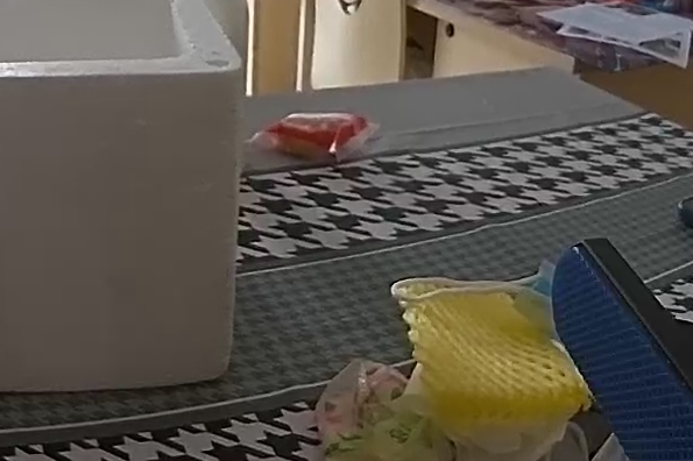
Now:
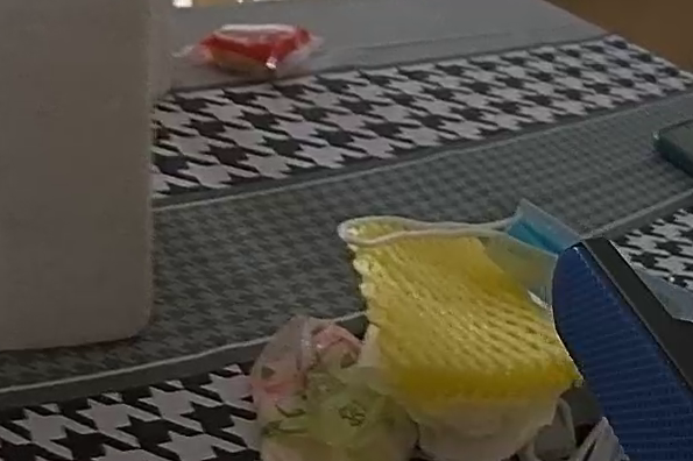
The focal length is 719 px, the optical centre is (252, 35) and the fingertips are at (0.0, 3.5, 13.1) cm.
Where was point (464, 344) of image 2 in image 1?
[490, 375]
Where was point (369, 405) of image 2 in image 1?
[412, 426]
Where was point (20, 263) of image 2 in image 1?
[122, 315]
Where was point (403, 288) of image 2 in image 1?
[442, 334]
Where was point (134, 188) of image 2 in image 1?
[222, 253]
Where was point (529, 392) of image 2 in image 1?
[544, 414]
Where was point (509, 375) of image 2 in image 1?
[527, 399]
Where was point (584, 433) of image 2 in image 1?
[594, 451]
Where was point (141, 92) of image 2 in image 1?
[229, 181]
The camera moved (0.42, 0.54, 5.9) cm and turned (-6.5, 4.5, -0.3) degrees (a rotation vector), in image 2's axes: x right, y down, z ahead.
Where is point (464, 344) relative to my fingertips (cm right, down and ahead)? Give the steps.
Match in image 1: (490, 375)
Lens distortion: too large to triangulate
Estimated depth ≈ 20.4 cm
Right of the camera ≈ 6.7 cm
Down from the camera ≈ 9.7 cm
Offset = (right, down, depth) - fingertips = (6.7, 9.7, 20.4) - (0.0, 3.5, 13.1) = (6.7, 6.2, 7.3) cm
Is that point where the fingertips would close? no
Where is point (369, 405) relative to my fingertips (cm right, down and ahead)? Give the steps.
Match in image 1: (412, 426)
Lens distortion: too large to triangulate
Estimated depth ≈ 20.8 cm
Right of the camera ≈ 3.8 cm
Down from the camera ≈ 11.9 cm
Offset = (right, down, depth) - fingertips = (3.8, 11.9, 20.8) - (0.0, 3.5, 13.1) = (3.8, 8.4, 7.7) cm
Is that point where the fingertips would close? no
